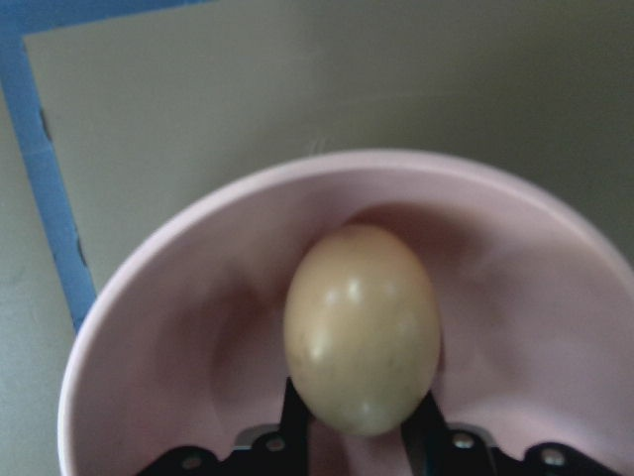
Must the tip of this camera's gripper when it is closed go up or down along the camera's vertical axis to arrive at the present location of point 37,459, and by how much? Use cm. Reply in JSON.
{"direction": "down", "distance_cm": 2.1}

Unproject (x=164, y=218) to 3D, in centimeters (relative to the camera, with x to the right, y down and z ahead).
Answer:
(-4.9, -0.6, 14.2)

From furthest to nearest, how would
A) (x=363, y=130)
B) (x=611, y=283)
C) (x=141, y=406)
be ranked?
(x=363, y=130) → (x=141, y=406) → (x=611, y=283)

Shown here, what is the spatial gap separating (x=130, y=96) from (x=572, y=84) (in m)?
0.133

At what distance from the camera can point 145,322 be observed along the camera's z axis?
4.29 inches

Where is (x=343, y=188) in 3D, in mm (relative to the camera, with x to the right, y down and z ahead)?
(5, -11, 100)

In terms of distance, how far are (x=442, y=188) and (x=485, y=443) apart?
64 millimetres

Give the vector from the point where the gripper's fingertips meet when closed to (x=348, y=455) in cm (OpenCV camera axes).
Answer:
(-0.3, 1.3, -1.1)

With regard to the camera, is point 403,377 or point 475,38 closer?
point 403,377

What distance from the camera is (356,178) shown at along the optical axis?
92mm

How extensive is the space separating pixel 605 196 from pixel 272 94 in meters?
0.110

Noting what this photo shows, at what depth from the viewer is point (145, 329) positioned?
0.111m

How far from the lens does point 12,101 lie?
0.445ft

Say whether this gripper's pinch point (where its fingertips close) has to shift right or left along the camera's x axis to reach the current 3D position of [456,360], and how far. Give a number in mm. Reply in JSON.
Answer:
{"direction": "right", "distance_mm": 31}

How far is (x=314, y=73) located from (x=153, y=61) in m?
0.047

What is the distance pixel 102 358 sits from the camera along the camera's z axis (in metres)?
0.100

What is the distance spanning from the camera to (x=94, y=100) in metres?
0.136

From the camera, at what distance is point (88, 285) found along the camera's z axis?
147mm

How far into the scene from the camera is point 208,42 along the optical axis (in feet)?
0.436

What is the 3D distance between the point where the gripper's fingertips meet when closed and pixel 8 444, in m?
0.124

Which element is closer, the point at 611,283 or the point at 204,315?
the point at 611,283

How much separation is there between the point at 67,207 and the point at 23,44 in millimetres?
49

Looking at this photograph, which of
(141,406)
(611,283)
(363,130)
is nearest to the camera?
(611,283)

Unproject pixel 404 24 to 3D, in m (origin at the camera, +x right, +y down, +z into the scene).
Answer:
(0.024, -0.062, 0.133)

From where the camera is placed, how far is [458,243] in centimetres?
12.3
